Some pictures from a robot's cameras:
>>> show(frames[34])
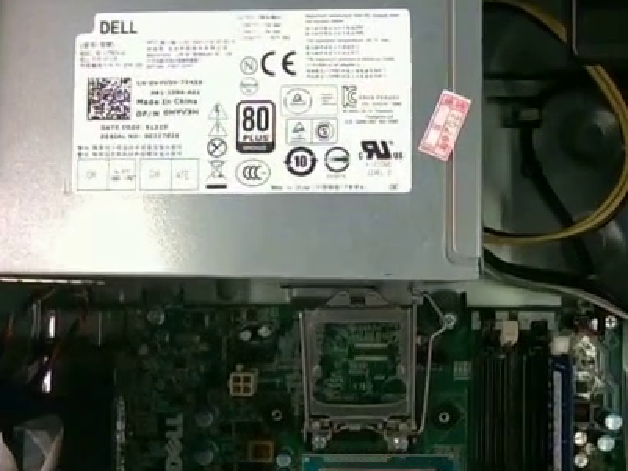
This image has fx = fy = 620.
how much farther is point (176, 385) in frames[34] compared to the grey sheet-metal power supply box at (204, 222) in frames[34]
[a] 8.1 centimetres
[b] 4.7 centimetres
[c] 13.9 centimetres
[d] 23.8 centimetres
[c] 13.9 centimetres
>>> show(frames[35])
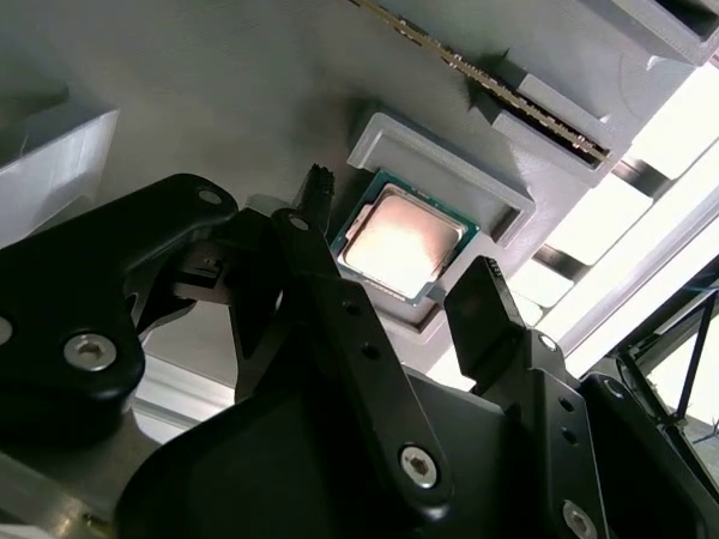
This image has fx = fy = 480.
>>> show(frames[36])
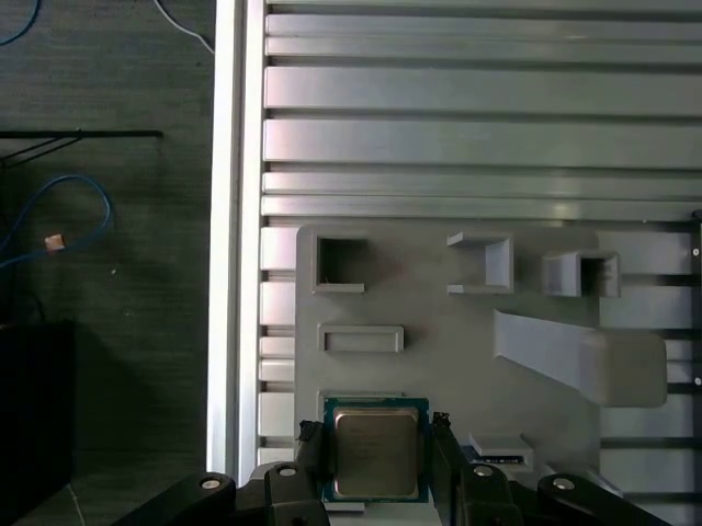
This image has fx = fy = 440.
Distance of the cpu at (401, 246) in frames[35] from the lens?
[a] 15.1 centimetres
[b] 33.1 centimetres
[a] 15.1 centimetres
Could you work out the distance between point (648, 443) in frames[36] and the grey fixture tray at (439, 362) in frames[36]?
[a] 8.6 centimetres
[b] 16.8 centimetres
[b] 16.8 centimetres
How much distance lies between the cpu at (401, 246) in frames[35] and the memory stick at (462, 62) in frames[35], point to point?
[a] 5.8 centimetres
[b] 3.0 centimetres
[a] 5.8 centimetres
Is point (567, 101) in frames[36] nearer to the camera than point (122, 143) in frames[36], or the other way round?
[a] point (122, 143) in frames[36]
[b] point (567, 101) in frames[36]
[b] point (567, 101) in frames[36]
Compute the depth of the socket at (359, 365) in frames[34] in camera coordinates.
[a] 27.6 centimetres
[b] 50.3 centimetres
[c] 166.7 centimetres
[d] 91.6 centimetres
[a] 27.6 centimetres
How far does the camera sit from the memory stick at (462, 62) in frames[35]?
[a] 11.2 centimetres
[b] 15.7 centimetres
[a] 11.2 centimetres
